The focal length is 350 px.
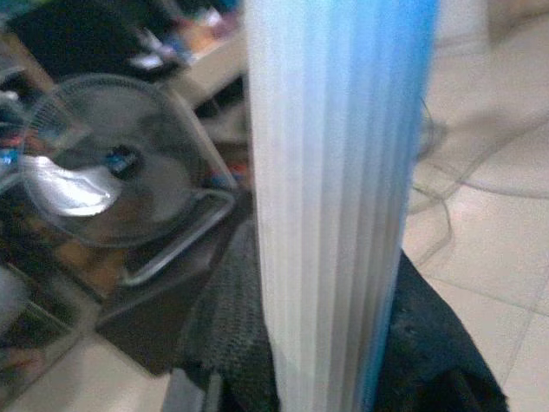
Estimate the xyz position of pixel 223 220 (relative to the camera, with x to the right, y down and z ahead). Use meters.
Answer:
(-0.151, 0.044, 1.030)

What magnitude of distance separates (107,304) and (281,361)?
1018 millimetres

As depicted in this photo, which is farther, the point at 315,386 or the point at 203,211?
the point at 203,211

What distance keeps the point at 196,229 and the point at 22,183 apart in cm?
43.4

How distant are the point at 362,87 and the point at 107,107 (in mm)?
1010

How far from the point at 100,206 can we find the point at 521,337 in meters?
1.05

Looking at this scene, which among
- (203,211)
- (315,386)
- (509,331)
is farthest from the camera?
(203,211)

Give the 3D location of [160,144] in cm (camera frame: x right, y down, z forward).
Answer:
(-31.5, -16.9, 96.0)

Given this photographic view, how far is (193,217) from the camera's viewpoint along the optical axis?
3.516ft

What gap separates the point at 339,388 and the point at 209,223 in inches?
37.99

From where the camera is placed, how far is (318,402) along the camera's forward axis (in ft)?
0.20

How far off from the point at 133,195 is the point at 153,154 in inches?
4.79

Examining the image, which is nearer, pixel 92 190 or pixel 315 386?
pixel 315 386

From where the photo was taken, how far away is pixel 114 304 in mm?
931

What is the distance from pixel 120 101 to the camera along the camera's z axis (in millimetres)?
934

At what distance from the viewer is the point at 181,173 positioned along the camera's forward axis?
986mm

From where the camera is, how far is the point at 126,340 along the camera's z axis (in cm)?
94.6

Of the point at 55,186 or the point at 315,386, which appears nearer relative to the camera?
the point at 315,386

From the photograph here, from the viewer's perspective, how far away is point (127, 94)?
0.94 meters

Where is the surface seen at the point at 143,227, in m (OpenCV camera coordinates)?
(-0.362, 0.060, 0.965)

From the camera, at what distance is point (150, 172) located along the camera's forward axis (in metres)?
0.94

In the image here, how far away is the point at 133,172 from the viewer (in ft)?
2.99

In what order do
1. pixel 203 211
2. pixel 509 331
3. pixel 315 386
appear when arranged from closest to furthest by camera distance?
pixel 315 386
pixel 509 331
pixel 203 211
